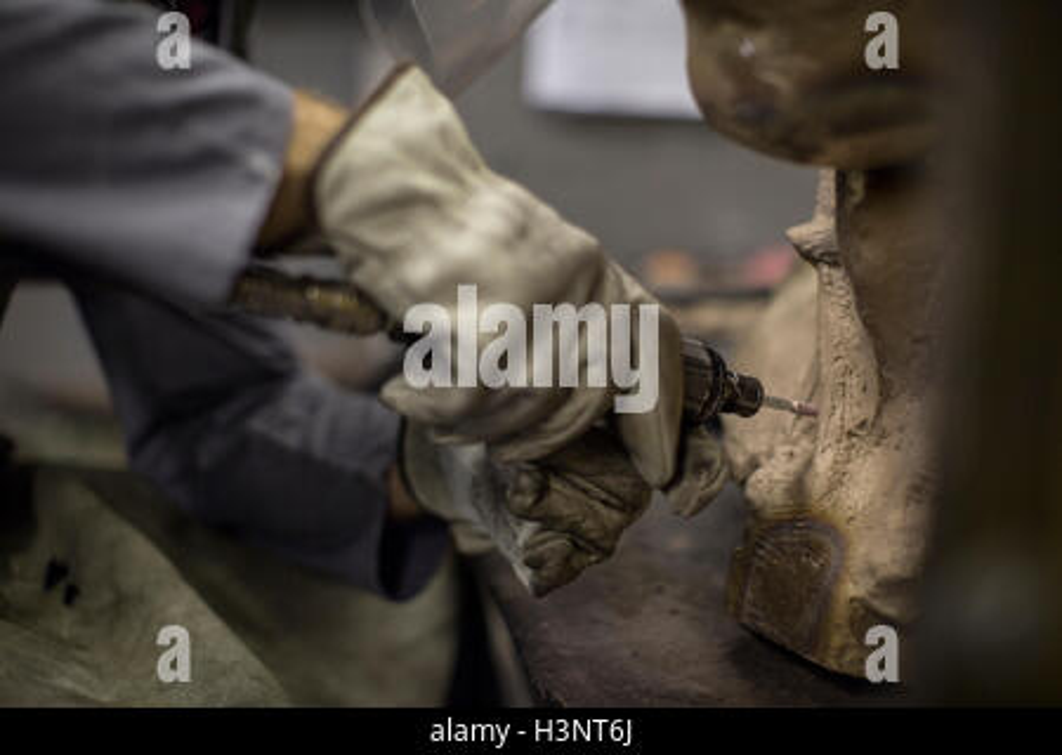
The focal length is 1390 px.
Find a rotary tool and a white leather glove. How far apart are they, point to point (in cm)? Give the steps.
Rotary tool: at (369, 319), depth: about 77.2 cm
White leather glove: at (484, 244), depth: about 74.6 cm
Difference across the image: about 7.6 cm
Depth difference = 77.2 - 74.6 = 2.6 cm
Distance = sqrt(difference across the image^2 + depth difference^2) = sqrt(7.6^2 + 2.6^2) = 8.0 cm
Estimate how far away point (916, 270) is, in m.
0.85
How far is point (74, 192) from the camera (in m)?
0.73
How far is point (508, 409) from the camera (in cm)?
78.2
